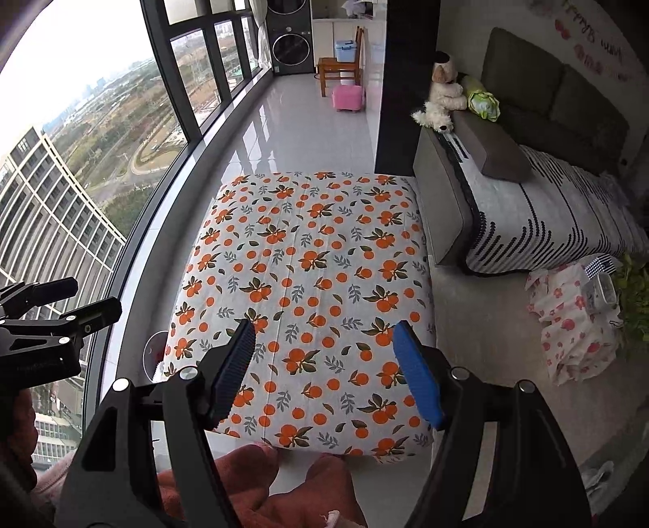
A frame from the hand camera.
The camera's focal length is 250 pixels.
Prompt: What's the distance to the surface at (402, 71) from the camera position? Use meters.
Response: 0.929 meters

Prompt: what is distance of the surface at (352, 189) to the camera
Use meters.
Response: 0.593 meters

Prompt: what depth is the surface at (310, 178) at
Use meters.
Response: 0.626 meters

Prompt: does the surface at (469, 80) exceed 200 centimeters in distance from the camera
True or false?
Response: False

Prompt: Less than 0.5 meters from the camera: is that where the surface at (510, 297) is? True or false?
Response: False

